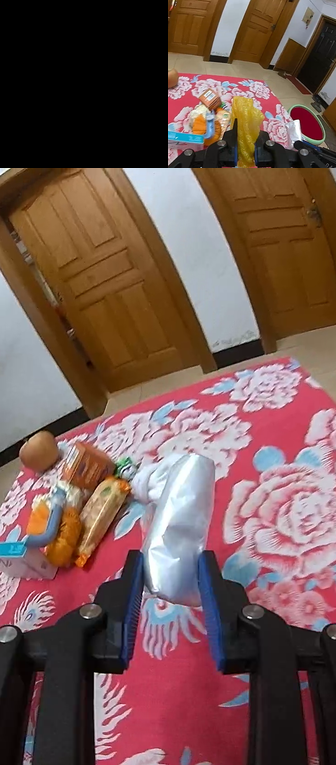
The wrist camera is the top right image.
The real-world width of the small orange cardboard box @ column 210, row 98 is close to 6 cm.
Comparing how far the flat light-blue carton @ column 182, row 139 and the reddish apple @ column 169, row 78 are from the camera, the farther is the reddish apple.
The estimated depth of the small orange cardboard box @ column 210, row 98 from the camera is 27 cm.
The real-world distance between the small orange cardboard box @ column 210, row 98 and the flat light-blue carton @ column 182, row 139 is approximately 13 cm.
